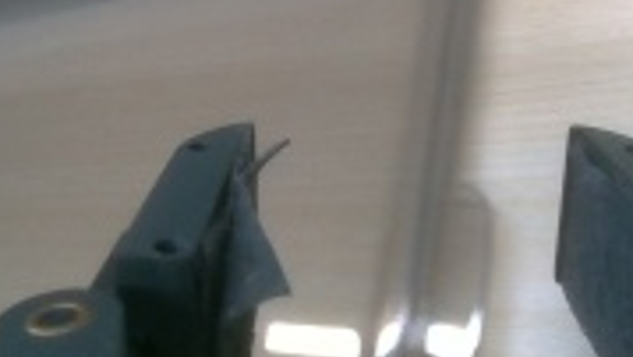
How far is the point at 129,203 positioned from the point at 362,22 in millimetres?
74

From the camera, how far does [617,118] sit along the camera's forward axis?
141 mm

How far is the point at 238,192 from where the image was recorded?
0.296 feet

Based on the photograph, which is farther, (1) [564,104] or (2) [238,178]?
(1) [564,104]

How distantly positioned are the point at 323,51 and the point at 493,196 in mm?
62

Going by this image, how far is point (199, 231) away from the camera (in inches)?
3.03

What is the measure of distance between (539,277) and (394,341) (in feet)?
0.095

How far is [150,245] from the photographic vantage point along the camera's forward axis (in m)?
0.074

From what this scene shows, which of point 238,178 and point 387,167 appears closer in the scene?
point 238,178

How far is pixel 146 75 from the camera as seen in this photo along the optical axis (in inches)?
8.57

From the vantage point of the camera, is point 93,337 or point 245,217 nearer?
point 93,337

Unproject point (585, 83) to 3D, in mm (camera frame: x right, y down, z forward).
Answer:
(52, -19, 148)

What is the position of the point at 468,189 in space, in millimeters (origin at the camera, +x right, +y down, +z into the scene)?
(30, 2, 150)

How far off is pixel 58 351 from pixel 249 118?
0.128m

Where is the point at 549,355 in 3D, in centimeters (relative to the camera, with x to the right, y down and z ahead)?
(3.9, 2.9, 12.8)

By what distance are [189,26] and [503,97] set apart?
0.101 metres

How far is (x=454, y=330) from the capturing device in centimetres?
13.8

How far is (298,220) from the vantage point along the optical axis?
0.167 m

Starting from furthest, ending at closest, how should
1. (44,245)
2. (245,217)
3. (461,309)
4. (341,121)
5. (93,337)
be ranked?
1. (44,245)
2. (341,121)
3. (461,309)
4. (245,217)
5. (93,337)

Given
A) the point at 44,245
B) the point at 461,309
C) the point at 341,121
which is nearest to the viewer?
the point at 461,309

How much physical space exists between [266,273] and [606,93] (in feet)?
0.290

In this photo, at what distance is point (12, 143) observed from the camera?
0.234 metres

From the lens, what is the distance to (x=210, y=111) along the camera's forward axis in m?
0.197
